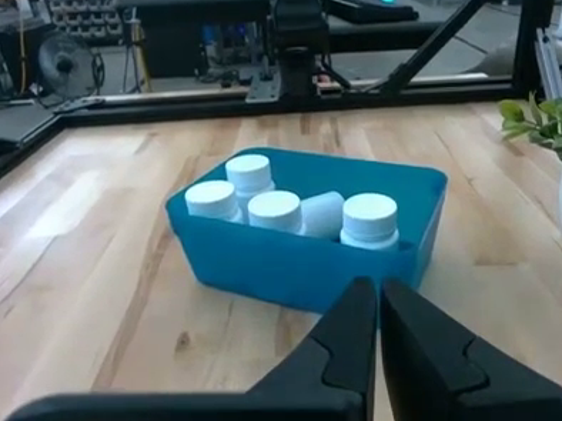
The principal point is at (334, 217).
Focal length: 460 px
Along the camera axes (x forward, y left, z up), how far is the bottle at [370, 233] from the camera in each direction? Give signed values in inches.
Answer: (12.0, -0.9, -0.4)
